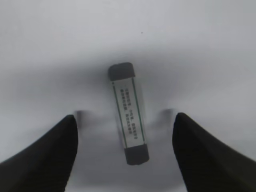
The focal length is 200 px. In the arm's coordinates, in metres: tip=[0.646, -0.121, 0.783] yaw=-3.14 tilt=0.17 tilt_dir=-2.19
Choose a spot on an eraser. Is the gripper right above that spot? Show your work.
Eraser: pixel (128, 123)
Going straight down, the gripper lands at: (127, 130)
Gap right in the image ≈ 0.001 m
Gap up in the image ≈ 0.005 m
Image right, in the arm's axes = (cos(yaw), sin(yaw)) = (cos(-3.14), sin(-3.14)) = (-1.000, -0.002)
Image up, in the arm's axes = (-sin(yaw), cos(yaw)) = (0.002, -1.000)
Move = gap right * image right + gap up * image up = 0.001 * (-1.000, -0.002) + 0.005 * (0.002, -1.000) = (-0.001, -0.005) m
New position = tip + move = (0.646, -0.121) + (-0.001, -0.005) = (0.645, -0.126) m
Distance to move = sqrt((-0.001)^2 + (-0.005)^2) = 0.005 m
Lined up (within 0.02 m)? 0.005 < 0.02, so yes
